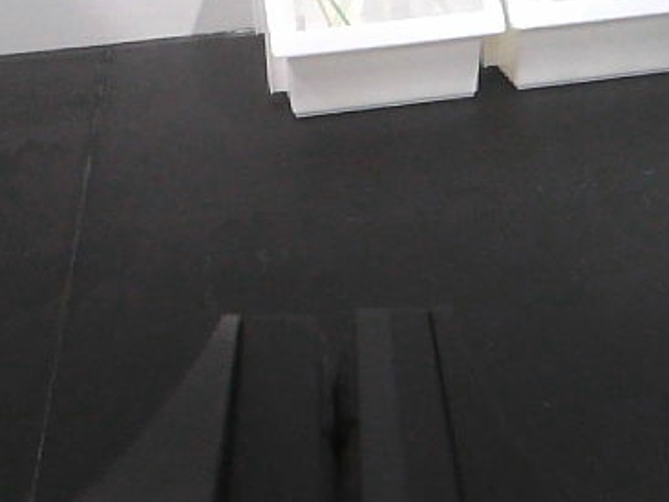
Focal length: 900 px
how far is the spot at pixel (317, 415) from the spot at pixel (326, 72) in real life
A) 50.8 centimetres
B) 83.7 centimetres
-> A)
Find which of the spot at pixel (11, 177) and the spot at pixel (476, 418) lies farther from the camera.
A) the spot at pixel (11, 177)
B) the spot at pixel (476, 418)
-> A)
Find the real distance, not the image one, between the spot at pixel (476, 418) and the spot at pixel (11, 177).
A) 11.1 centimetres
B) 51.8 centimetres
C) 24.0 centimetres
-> B)
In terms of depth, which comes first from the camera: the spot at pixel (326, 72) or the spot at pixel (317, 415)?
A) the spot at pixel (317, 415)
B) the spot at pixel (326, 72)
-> A)
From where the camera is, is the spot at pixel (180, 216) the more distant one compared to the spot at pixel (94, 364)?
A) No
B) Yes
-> B)
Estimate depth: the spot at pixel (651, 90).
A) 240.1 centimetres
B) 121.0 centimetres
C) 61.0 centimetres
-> C)
